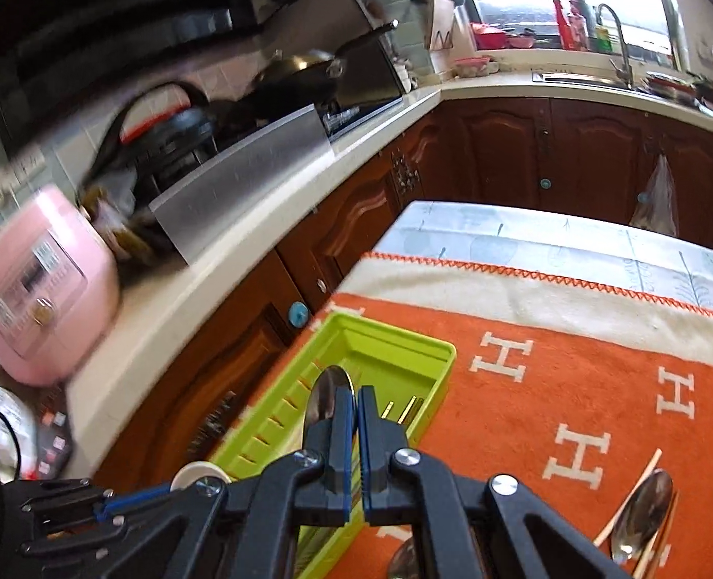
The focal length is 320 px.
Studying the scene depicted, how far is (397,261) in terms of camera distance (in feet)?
1.247

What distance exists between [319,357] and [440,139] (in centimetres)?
87.0

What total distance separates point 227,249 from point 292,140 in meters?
0.235

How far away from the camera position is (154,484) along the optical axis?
10.82 inches

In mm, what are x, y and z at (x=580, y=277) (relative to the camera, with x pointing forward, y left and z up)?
(272, -237, 17)

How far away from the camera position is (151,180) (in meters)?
0.398

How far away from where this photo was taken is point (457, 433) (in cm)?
20.7

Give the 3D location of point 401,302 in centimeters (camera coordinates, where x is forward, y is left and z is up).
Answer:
(32.7, -4.7, -1.3)

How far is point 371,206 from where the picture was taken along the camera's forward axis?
2.021ft

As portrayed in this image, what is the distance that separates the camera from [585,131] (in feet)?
2.214

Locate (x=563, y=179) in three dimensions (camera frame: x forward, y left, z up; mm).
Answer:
(819, -668, 370)

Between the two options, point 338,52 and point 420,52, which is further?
point 420,52

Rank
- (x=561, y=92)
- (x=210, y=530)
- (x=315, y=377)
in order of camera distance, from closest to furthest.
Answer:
(x=210, y=530) → (x=315, y=377) → (x=561, y=92)

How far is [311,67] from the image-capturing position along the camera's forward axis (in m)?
0.594

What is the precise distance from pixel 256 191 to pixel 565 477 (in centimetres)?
47.6

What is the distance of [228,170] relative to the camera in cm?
37.6

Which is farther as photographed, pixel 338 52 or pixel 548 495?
pixel 338 52

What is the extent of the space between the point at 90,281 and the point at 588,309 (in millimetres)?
532

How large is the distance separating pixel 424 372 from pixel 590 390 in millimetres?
143

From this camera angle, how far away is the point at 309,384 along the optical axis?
26.0 centimetres

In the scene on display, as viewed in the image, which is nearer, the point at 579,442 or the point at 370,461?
the point at 370,461

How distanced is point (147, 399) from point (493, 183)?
1108 millimetres

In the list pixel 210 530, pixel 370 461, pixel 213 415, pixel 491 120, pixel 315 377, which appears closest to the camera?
pixel 210 530
